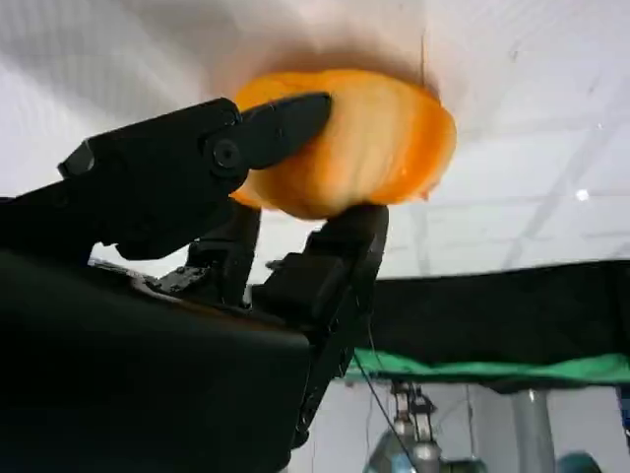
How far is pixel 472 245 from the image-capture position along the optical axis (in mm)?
363

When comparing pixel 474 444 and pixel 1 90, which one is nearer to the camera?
pixel 1 90

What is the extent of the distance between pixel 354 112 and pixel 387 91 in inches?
0.67

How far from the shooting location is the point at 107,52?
0.141 metres

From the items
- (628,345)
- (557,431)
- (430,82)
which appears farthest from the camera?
(557,431)

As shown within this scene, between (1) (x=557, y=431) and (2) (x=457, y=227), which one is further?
(1) (x=557, y=431)

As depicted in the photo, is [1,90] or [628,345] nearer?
[1,90]

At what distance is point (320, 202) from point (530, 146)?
0.134 m

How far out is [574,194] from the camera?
0.255m

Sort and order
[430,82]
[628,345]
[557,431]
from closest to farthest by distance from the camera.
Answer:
1. [430,82]
2. [628,345]
3. [557,431]

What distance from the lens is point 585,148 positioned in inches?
7.93

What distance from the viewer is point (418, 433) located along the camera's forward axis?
114.6 centimetres

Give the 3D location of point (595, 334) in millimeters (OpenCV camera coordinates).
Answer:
(472, 159, 644)

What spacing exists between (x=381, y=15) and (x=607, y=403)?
1667 mm

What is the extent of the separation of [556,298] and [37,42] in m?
0.756

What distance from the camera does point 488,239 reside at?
347 mm

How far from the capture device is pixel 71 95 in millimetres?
162

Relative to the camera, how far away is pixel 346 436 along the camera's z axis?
164.4 cm

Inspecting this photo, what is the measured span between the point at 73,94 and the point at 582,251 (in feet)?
1.434

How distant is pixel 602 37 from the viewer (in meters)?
0.135

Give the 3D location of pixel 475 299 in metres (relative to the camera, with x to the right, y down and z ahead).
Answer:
(0.293, 0.107, 0.702)

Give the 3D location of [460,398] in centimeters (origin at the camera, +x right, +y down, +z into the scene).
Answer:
(60.5, 66.2, 160.0)

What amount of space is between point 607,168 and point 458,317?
536mm
